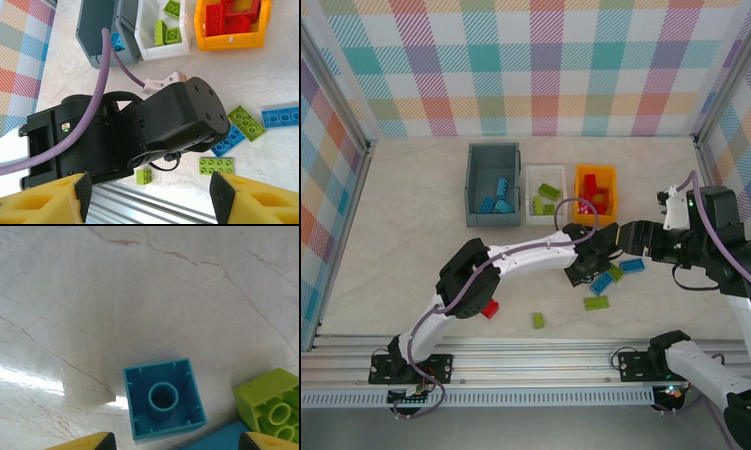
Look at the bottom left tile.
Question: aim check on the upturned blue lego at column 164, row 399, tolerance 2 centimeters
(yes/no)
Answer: yes

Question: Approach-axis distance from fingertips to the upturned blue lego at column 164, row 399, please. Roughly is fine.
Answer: 1 inch

